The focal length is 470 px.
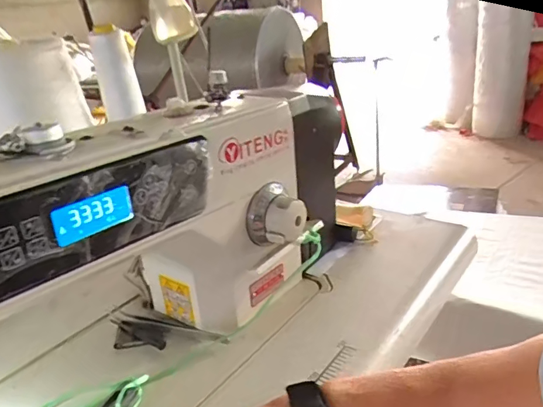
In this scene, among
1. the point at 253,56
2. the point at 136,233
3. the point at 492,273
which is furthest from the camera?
the point at 253,56

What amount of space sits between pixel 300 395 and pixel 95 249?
170 mm

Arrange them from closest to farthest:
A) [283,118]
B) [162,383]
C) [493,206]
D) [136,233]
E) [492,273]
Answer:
[136,233], [162,383], [283,118], [492,273], [493,206]

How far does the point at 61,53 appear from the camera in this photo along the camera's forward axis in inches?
25.38

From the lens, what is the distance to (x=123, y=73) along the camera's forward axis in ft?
2.22

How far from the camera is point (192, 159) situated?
1.219 ft

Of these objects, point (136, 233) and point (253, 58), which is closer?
point (136, 233)

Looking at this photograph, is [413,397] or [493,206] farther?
[493,206]

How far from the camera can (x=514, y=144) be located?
1625 millimetres

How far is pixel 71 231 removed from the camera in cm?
31.2

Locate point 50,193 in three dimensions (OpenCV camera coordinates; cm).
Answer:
(-13.9, -0.6, 29.3)

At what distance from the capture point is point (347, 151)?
1.74 meters

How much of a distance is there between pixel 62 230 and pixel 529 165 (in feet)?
5.80

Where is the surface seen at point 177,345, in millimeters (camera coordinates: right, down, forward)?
(-91, 138, 449)

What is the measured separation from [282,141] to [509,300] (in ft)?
1.61

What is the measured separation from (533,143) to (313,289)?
5.042ft

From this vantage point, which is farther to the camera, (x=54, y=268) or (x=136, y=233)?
(x=136, y=233)

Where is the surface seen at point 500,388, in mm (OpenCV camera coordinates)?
(137, 111, 279)

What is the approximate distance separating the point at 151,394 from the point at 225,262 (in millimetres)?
129

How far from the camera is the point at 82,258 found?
0.32m

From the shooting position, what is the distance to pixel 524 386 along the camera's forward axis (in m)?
0.27

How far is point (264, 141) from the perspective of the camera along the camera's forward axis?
1.436 ft

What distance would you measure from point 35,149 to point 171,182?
0.10m
